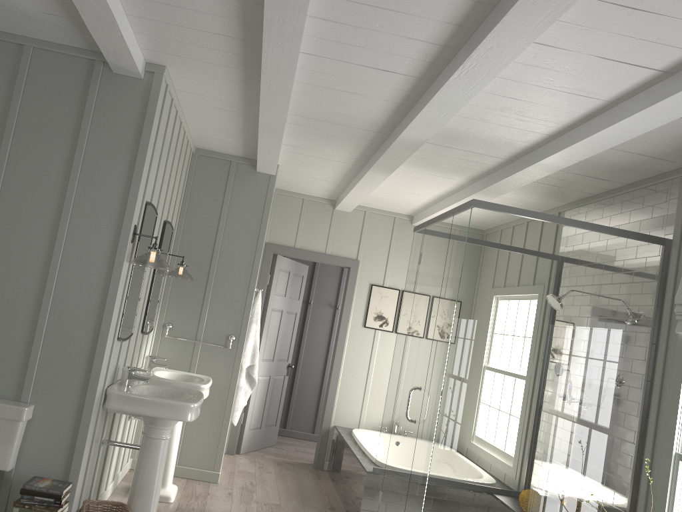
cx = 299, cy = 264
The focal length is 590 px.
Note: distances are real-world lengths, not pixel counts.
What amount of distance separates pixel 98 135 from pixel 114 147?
0.11 m

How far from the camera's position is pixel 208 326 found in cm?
506

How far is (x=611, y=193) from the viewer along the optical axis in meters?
4.12

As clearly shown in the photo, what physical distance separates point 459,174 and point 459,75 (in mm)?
1937

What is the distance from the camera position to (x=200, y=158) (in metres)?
5.15

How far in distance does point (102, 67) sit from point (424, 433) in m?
2.82

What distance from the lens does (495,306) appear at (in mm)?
3369

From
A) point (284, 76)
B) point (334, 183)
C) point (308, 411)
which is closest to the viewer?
point (284, 76)

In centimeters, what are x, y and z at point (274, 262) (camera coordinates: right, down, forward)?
(-26, -3, 621)

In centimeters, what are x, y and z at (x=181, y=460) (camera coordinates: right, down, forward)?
(-100, 164, 496)

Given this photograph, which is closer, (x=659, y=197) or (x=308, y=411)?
(x=659, y=197)

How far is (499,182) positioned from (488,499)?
6.85ft

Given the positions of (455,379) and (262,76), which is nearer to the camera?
(262,76)

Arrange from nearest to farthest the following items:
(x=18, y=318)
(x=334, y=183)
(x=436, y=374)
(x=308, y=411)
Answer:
1. (x=18, y=318)
2. (x=436, y=374)
3. (x=334, y=183)
4. (x=308, y=411)

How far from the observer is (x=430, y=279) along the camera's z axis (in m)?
3.93

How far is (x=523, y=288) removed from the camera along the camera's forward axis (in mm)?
3391

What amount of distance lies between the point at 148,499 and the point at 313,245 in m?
3.29

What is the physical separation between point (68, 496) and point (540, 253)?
2.95 meters

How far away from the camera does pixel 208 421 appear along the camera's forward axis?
5004 millimetres

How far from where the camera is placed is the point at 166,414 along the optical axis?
3.42 m

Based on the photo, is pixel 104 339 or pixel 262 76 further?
pixel 104 339

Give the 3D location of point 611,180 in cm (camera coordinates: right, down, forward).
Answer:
(208, -57, 393)

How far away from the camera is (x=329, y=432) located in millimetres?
6073
